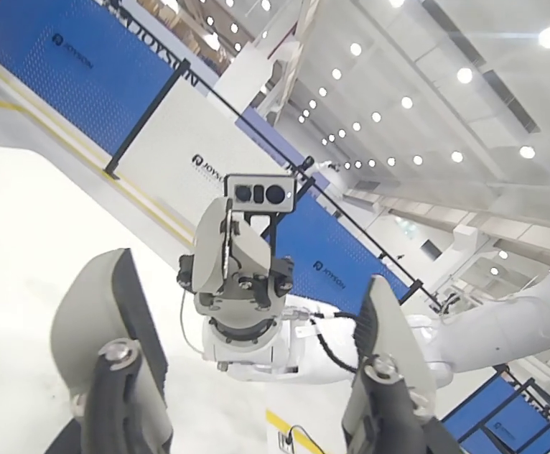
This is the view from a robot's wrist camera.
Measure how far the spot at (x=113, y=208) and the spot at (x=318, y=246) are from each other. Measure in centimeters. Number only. 196.8
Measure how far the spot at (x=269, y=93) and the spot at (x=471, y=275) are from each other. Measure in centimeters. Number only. 522.5
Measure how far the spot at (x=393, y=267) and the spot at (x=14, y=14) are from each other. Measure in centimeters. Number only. 426.1
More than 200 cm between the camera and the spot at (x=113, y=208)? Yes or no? Yes
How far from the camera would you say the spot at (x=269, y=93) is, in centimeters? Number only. 698.0
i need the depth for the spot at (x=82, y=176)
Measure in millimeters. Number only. 2659
